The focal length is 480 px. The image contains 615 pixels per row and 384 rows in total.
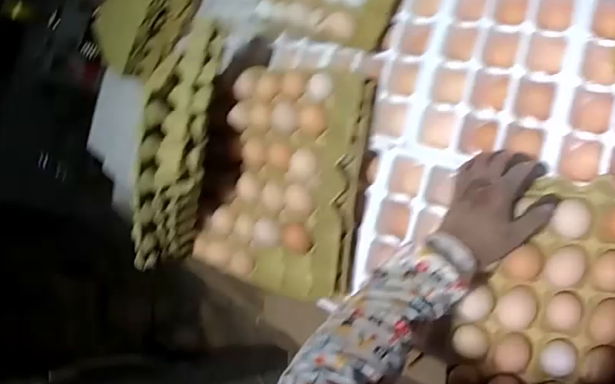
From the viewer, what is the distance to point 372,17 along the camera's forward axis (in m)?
0.615

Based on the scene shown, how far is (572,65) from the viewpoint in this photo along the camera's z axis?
0.452 metres

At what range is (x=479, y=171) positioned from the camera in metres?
0.463

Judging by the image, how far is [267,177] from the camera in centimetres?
62.3

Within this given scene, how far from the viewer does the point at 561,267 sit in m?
0.408

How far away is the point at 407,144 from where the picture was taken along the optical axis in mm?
588

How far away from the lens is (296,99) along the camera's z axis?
0.612 meters
